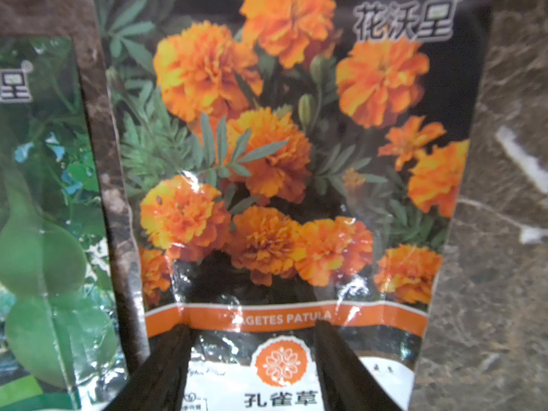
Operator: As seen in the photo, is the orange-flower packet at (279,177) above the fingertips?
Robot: Yes.
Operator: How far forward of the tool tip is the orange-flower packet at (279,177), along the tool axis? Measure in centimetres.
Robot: 1.3 cm.
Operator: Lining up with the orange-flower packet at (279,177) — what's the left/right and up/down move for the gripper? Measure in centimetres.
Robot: Right 0.9 cm; up 6.0 cm.
